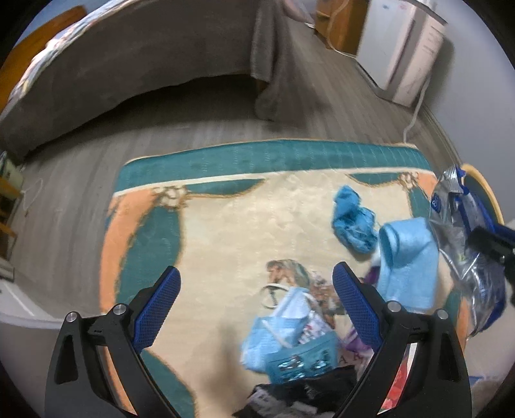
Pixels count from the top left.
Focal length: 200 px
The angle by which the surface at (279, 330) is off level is 10°.
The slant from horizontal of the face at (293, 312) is 27°.
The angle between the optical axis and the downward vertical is 20°.
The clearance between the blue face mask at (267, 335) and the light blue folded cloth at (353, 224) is 66 mm.
